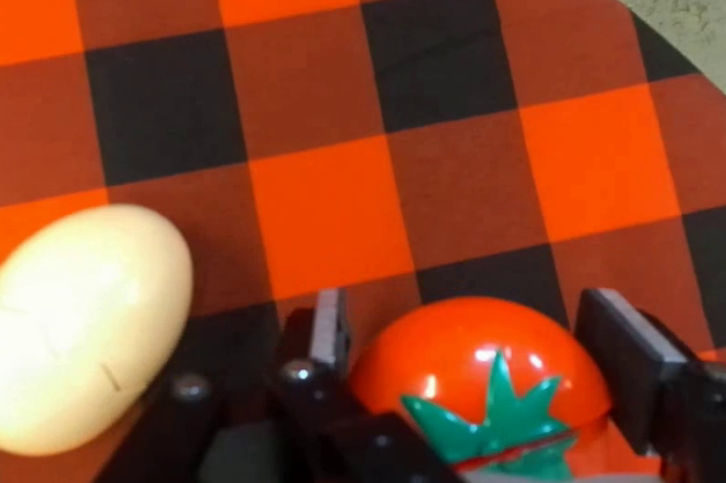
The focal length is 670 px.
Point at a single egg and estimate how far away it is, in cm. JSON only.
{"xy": [70, 334], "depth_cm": 15.0}
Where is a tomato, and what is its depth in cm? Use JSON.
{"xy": [483, 353], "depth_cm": 14.1}
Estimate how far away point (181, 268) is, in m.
0.17
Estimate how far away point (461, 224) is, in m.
0.20
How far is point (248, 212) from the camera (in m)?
0.19
